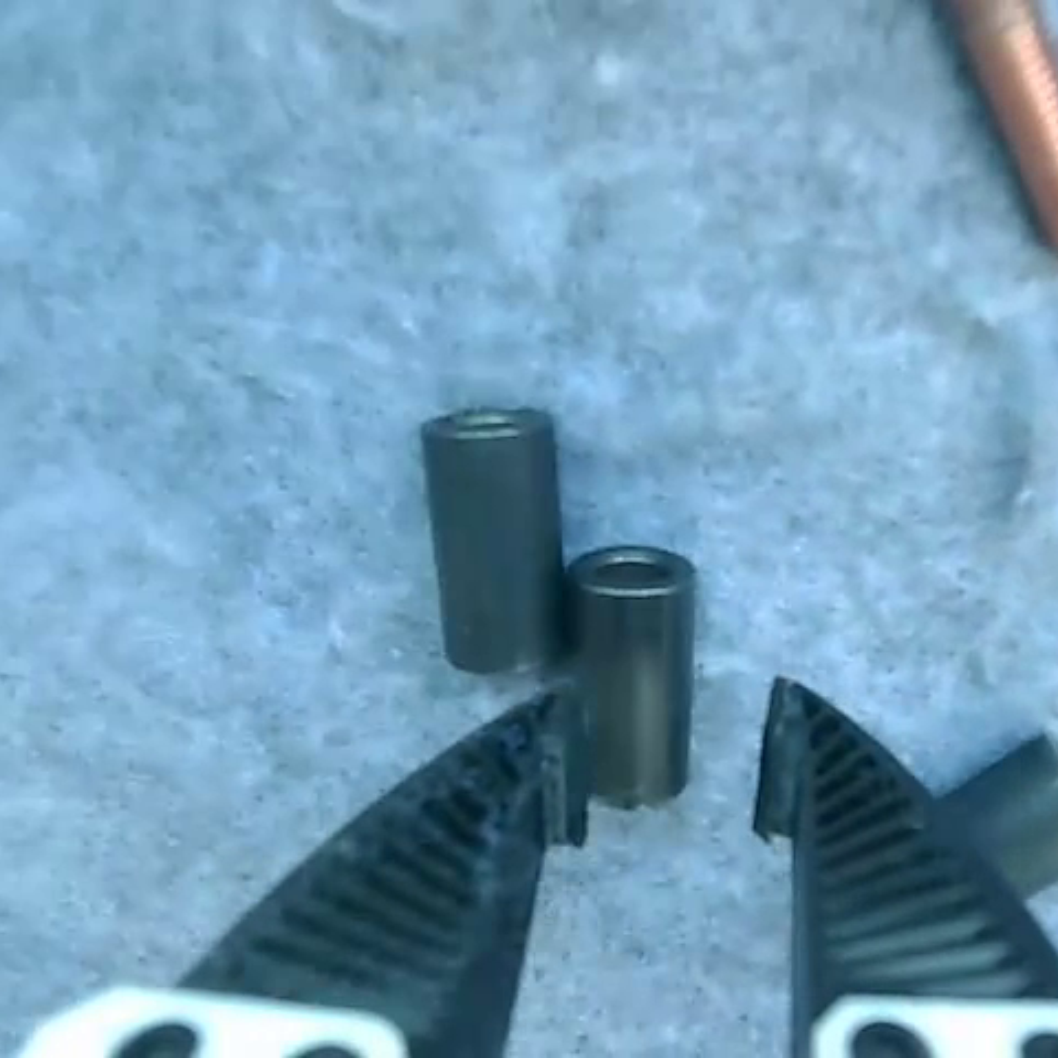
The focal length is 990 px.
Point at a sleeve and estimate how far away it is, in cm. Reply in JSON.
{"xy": [633, 664], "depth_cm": 13.6}
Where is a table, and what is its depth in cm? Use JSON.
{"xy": [190, 331], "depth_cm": 14.3}
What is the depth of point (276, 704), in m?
0.161
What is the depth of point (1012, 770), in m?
0.140
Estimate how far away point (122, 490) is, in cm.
15.3
